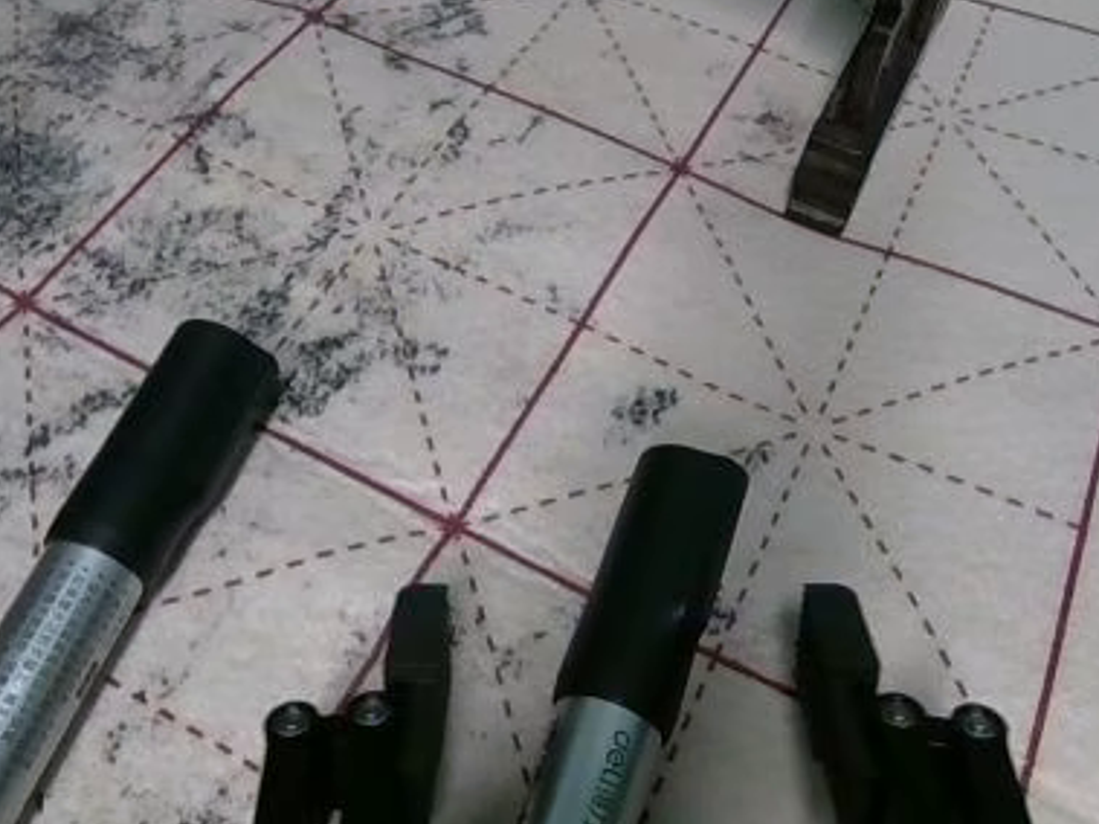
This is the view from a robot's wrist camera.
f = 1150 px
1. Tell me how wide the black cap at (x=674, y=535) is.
0.018 metres.
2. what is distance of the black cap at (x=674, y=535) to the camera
0.180 metres.
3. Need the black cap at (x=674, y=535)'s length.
0.042 metres.
